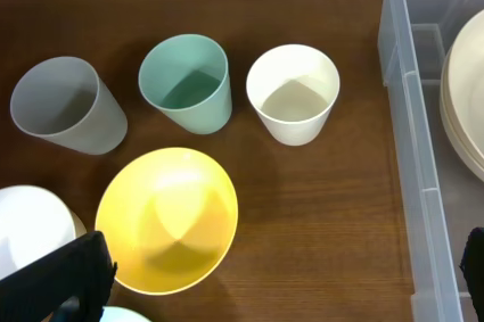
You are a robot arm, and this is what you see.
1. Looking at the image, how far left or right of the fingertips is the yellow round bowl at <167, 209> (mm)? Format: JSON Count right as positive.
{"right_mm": -117}
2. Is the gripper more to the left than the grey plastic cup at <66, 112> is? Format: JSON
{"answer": false}
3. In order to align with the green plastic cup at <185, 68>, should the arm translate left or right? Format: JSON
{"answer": "left"}
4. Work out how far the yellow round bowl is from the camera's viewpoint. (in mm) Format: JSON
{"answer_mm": 350}
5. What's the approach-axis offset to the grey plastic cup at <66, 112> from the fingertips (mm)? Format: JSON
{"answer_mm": 255}
